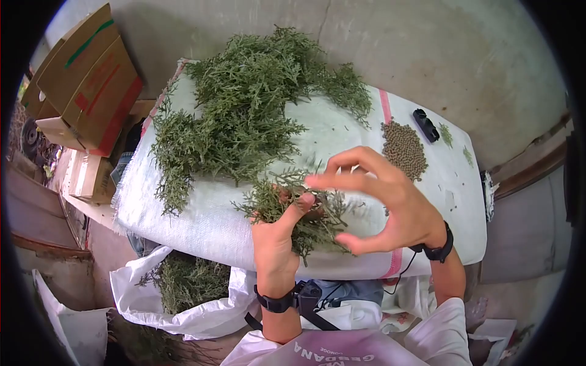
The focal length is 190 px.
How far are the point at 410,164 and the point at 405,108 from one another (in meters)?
0.213

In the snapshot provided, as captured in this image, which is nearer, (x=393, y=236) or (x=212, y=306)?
(x=393, y=236)

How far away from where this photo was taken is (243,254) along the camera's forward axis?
296mm

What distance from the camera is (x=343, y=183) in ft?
0.532

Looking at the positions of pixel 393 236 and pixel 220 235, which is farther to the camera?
pixel 220 235

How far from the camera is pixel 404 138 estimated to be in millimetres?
429

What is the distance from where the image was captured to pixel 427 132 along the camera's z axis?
44.4 centimetres

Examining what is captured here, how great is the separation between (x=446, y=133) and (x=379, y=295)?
56.7 centimetres

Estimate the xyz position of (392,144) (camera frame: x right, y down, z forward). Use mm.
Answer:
(247, -85, 414)

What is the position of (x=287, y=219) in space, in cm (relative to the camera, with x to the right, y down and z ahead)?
(-0.6, 4.8, 22.0)

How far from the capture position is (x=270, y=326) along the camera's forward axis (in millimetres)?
255

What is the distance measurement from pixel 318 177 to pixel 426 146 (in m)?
0.462

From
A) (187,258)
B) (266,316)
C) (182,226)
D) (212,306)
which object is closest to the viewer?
(266,316)

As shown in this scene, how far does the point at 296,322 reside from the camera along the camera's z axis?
26.3 cm

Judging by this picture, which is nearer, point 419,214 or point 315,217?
point 419,214

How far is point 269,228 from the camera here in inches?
8.99

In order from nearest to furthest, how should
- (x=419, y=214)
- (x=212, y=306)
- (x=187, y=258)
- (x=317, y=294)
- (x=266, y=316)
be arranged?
(x=419, y=214)
(x=317, y=294)
(x=266, y=316)
(x=212, y=306)
(x=187, y=258)

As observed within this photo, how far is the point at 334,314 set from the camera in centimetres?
34.5

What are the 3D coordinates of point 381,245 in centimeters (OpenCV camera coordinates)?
(9.6, 7.2, 17.7)

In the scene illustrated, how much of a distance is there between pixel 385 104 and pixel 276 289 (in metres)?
0.532

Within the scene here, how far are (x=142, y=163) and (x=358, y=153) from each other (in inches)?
16.61

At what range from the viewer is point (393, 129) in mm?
433

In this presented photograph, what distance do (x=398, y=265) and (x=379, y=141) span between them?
288 millimetres
